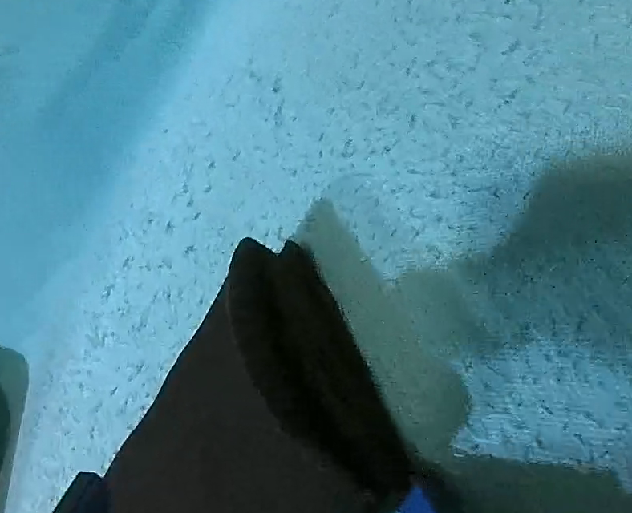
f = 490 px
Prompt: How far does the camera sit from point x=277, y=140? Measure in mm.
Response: ~249mm

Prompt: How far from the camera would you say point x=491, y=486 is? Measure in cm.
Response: ~10.5cm

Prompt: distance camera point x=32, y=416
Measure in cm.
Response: ~53.8cm

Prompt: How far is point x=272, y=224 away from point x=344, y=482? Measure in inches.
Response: ~5.0in

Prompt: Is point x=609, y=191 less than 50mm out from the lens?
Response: nope

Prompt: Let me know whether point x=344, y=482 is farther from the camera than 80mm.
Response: yep

